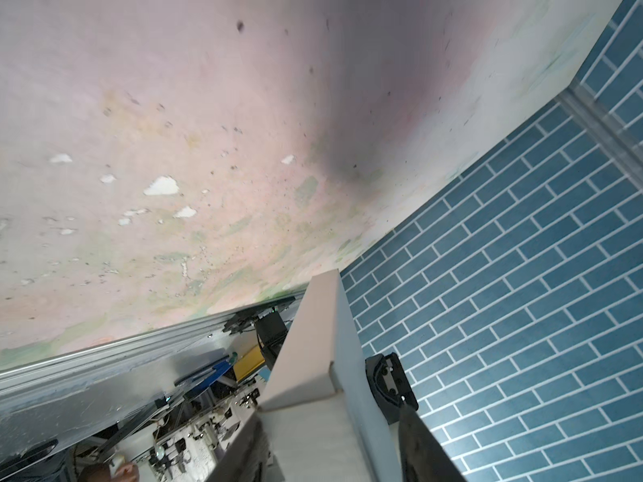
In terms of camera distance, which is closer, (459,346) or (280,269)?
(280,269)

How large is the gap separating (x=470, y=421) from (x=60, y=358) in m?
0.858

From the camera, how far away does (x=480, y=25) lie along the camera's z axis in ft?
0.822

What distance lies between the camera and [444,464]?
6.2 cm

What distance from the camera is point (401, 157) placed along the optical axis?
0.385 m

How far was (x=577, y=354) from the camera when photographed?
1.917 feet

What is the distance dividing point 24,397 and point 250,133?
405mm

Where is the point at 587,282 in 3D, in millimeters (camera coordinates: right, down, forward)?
(607, 88, 586)

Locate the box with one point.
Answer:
[315, 333]

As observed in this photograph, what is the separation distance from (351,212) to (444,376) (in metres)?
0.564

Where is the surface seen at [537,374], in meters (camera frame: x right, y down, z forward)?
(0.531, 0.307, 0.618)

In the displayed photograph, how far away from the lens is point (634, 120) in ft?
1.719

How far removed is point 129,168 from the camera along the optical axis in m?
0.171

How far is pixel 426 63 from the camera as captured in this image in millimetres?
249

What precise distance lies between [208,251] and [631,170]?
32.77 inches

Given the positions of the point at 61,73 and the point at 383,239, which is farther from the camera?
the point at 383,239

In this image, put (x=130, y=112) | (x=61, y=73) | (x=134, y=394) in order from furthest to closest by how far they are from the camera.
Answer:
1. (x=134, y=394)
2. (x=130, y=112)
3. (x=61, y=73)

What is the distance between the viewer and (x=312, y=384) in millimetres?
83
